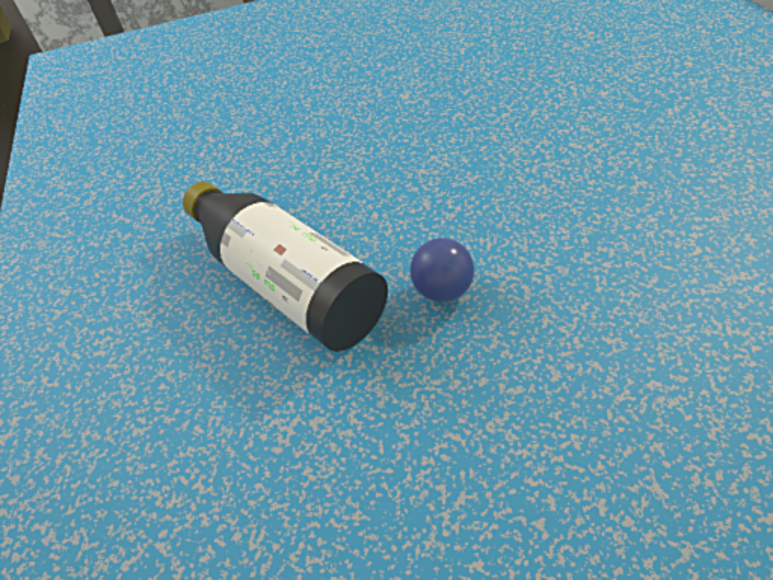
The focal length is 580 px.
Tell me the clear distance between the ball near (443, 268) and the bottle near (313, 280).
1.8 centimetres.

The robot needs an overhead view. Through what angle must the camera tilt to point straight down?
42°.

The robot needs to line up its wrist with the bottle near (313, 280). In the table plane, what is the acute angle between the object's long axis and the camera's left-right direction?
44°.

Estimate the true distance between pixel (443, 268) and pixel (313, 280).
8.1 centimetres.

